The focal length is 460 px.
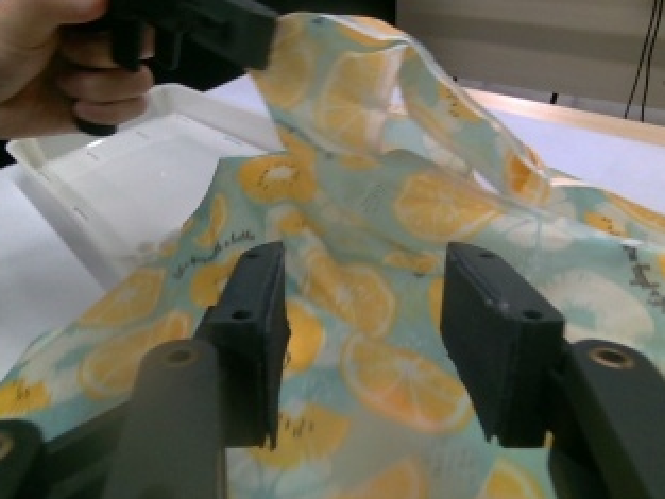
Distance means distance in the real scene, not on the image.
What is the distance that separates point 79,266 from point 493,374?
37.3 centimetres

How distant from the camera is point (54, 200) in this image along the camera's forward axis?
41.3 cm

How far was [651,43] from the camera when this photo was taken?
1.179 meters

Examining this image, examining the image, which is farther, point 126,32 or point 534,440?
point 126,32

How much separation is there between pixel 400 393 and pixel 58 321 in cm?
27.9

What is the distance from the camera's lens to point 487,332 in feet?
0.256

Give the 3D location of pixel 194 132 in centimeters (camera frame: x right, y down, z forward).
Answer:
(-16.3, -13.8, 54.2)

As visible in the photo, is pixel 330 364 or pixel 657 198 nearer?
pixel 330 364

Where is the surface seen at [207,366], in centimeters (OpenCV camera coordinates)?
(-1.8, 1.6, 6.4)

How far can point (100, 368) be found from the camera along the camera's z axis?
0.605ft

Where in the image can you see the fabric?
(406,209)

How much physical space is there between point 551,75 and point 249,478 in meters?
1.495

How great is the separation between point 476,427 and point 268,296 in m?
0.094

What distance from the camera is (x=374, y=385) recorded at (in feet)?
0.494

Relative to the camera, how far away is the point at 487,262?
0.299 ft

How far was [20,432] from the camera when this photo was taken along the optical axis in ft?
0.179

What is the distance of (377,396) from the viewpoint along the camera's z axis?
0.146 meters

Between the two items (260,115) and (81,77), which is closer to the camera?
(81,77)
